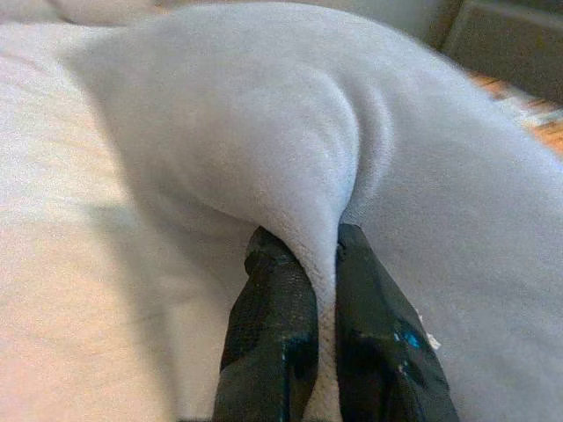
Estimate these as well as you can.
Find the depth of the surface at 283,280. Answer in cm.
around 6.7cm
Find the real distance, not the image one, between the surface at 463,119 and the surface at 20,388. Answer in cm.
around 28.7cm
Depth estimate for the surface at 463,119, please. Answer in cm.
around 12.1cm
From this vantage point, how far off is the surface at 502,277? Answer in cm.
around 9.3cm
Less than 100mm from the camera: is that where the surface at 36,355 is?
no
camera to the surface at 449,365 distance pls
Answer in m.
around 0.084m
